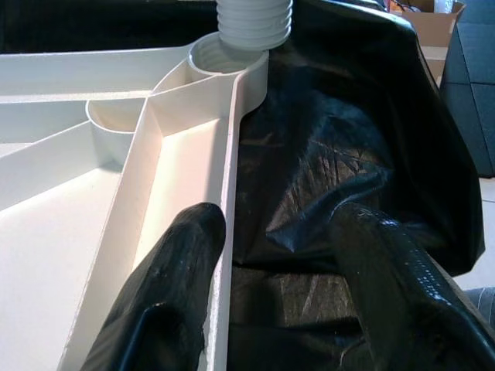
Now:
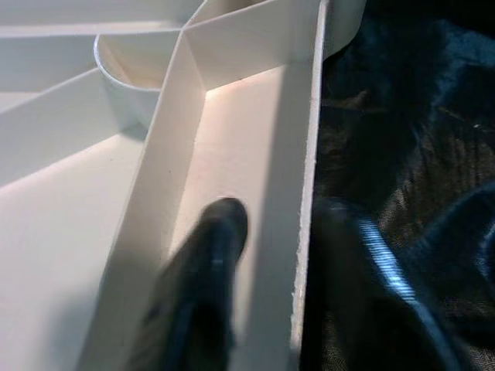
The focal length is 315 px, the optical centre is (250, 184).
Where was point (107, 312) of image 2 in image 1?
[112, 249]
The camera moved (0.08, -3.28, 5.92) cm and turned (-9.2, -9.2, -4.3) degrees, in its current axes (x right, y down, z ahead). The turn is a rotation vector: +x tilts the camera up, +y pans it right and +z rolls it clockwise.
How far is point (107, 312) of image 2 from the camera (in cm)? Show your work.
Match in image 1: (112, 249)
Lens distortion: small
Without the rotation = (112, 249) rotated by (9.2, 9.2, 4.3) degrees = (168, 187)
Disparity in y = 187 − 312 = -125 px
Pixels from centre = 187 − 184 = 3 px
Depth = (focal length × move down − pixels from centre × move ahead) ÷ disparity = (315 × (-3.28) − 3 × 5.92) ÷ (-125) = (-1033.2 − 17.76) ÷ (-125) = -1050.96 ÷ (-125) = 8.4 cm
